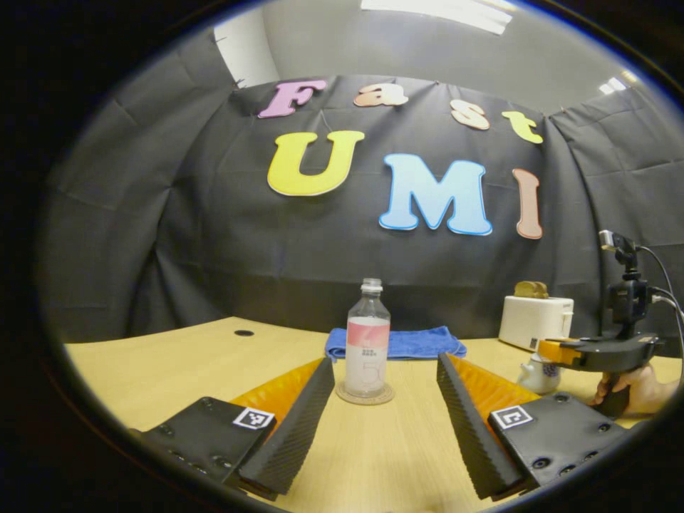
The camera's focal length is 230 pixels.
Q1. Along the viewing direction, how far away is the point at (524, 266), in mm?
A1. Looks like 600 millimeters.

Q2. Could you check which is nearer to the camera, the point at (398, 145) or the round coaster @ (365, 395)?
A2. Looks like the round coaster @ (365, 395).

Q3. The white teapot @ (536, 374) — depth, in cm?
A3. Approximately 20.5 centimeters.

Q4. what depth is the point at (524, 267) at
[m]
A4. Approximately 0.599 meters.

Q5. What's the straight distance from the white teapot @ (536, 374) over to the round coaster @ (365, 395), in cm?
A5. They're about 27.3 centimeters apart.

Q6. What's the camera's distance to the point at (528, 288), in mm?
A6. I'd estimate 478 millimeters.

